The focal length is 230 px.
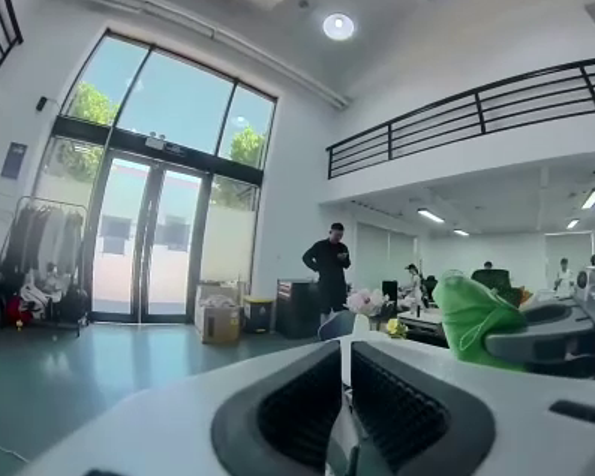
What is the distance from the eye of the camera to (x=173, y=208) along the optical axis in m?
3.225

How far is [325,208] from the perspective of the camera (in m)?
4.414

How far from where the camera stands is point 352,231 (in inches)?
189.88

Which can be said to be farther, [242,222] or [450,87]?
[242,222]

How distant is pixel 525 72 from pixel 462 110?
1.003 m

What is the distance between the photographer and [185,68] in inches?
126.62

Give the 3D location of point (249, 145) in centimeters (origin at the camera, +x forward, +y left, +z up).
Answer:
(392.4, 88.8, 163.7)

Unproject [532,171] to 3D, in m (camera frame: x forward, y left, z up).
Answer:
(1.898, -2.968, 0.872)

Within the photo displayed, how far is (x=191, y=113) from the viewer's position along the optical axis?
3333 mm

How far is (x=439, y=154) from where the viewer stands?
2.400m

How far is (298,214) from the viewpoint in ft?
13.474

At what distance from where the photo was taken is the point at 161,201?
313.0 cm

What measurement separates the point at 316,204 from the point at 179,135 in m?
2.642

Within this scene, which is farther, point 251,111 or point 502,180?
point 251,111

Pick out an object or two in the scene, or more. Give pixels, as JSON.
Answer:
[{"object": "cloth", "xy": [477, 318]}]

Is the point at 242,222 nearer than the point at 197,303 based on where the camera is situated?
No

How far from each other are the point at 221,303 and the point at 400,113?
3.905m

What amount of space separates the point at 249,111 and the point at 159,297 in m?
3.446
